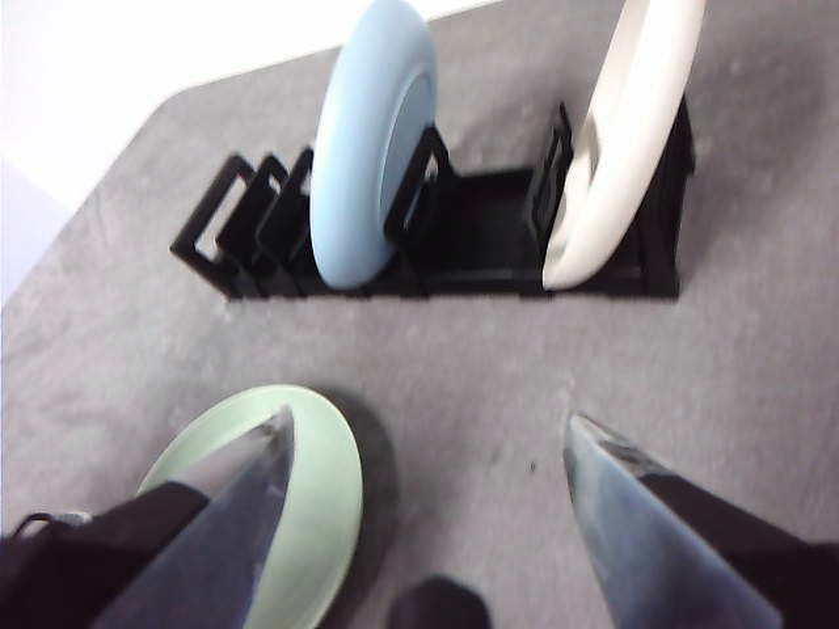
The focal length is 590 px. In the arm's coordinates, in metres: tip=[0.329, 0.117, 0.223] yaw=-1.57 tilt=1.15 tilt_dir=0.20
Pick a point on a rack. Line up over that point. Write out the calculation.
Rack: pixel (487, 249)
Going straight down, the gripper lands: below the image
Gap right in the image ≈ -0.031 m
Gap up in the image ≈ 0.264 m
Image right, in the arm's axes = (cos(yaw), sin(yaw)) = (cos(-1.57), sin(-1.57)) = (0.001, -1.000)
Image up, in the arm's axes = (-sin(yaw), cos(yaw)) = (1.000, 0.001)
Move = gap right × image right + gap up × image up = -0.031 × (0.001, -1.000) + 0.264 × (1.000, 0.001) = (0.264, 0.031) m
Goal = tip + move = (0.329, 0.117) + (0.264, 0.031) = (0.593, 0.148) m
Length of the move = √(0.264² + 0.031²) = 0.266 m
Lined up already (within 0.02 m)? 0.266 ≥ 0.02, so no
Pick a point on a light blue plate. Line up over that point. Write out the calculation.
Light blue plate: pixel (374, 143)
Going straight down, the gripper lands: below the image
Gap right in the image ≈ -0.056 m
Gap up in the image ≈ 0.225 m
Image right, in the arm's axes = (cos(yaw), sin(yaw)) = (cos(-1.57), sin(-1.57)) = (0.001, -1.000)
Image up, in the arm's axes = (-sin(yaw), cos(yaw)) = (1.000, 0.001)
Move = gap right × image right + gap up × image up = -0.056 × (0.001, -1.000) + 0.225 × (1.000, 0.001) = (0.225, 0.056) m
Goal = tip + move = (0.329, 0.117) + (0.225, 0.056) = (0.554, 0.173) m
Length of the move = √(0.225² + 0.056²) = 0.232 m
Lined up already (within 0.02 m)? 0.232 ≥ 0.02, so no
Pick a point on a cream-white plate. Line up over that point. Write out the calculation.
Cream-white plate: pixel (629, 133)
Going straight down, the gripper lands: below the image
Gap right in the image ≈ 0.069 m
Gap up in the image ≈ 0.147 m
Image right, in the arm's axes = (cos(yaw), sin(yaw)) = (cos(-1.57), sin(-1.57)) = (0.001, -1.000)
Image up, in the arm's axes = (-sin(yaw), cos(yaw)) = (1.000, 0.001)
Move = gap right × image right + gap up × image up = 0.069 × (0.001, -1.000) + 0.147 × (1.000, 0.001) = (0.147, -0.069) m
Goal = tip + move = (0.329, 0.117) + (0.147, -0.069) = (0.476, 0.048) m
Length of the move = √(0.147² + (-0.069)²) = 0.162 m
Lined up already (within 0.02 m)? 0.162 ≥ 0.02, so no
